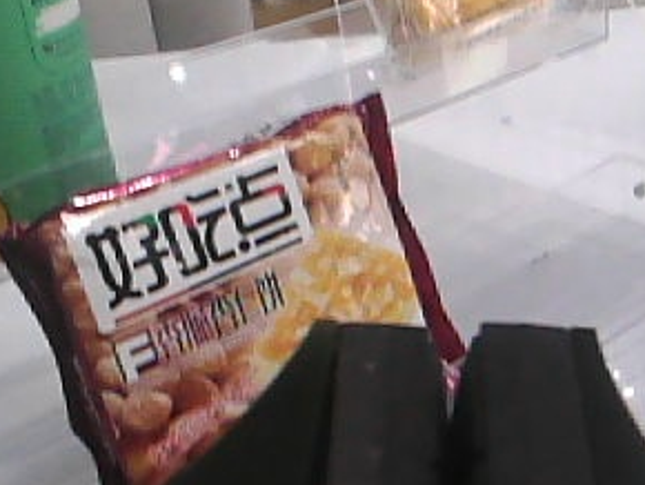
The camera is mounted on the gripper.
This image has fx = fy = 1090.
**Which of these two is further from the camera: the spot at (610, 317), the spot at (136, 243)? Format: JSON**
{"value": "spot at (610, 317)"}

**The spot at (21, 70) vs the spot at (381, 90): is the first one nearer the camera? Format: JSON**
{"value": true}

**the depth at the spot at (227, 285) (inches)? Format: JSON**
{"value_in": 14.5}

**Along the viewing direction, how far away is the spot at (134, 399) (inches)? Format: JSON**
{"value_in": 13.9}

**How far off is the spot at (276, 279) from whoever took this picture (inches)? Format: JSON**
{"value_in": 14.8}

